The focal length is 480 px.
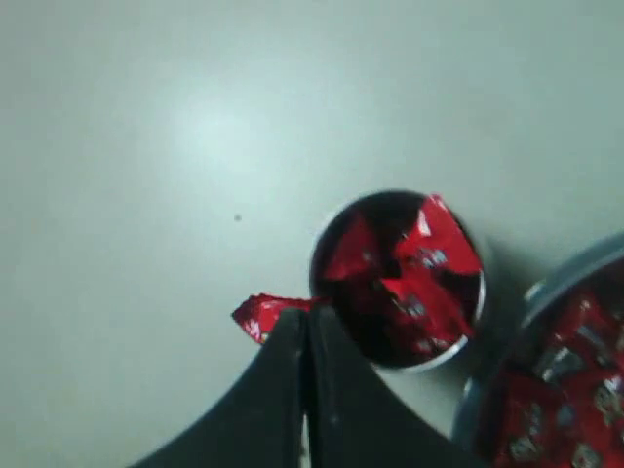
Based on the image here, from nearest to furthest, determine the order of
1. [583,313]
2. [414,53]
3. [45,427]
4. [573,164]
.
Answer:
[583,313] → [573,164] → [414,53] → [45,427]

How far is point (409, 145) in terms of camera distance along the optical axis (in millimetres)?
263

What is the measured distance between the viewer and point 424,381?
241mm

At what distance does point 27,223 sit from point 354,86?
0.27 metres

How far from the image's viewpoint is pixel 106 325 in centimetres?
32.7

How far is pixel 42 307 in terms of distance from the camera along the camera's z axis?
1.161ft

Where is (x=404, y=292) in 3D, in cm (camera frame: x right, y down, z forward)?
(3.4, 2.9, 17.3)

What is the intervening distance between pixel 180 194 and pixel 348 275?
0.17m

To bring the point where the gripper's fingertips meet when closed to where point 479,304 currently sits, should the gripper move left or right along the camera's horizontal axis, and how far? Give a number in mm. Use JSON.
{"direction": "right", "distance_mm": 58}

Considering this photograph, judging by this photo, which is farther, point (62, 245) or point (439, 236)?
point (62, 245)

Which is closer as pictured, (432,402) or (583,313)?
(583,313)

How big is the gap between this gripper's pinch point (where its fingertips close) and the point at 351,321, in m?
0.08

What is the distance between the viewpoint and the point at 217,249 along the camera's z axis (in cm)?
30.1

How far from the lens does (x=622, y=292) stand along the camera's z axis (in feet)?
0.67

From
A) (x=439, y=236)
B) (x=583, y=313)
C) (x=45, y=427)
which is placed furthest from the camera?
(x=45, y=427)

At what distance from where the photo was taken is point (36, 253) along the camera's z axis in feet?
1.20

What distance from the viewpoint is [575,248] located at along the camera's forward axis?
0.23 meters

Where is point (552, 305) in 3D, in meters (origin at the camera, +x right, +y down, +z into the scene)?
(0.097, 0.037, 0.194)

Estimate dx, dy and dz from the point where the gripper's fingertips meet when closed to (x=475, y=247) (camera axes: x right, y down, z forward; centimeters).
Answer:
(5.8, -2.0, 4.7)

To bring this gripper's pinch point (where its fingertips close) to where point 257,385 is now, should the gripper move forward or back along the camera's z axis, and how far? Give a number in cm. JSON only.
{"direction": "back", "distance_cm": 4.0}

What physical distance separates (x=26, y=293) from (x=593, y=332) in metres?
0.37

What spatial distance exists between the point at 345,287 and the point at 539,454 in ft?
0.35

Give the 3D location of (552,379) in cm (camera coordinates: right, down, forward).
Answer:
(10.2, 7.0, 20.4)

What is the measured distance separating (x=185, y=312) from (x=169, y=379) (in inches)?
1.66

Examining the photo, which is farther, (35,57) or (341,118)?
(35,57)

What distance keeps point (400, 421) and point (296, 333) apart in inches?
1.35

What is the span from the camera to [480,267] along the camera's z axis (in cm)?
16.5
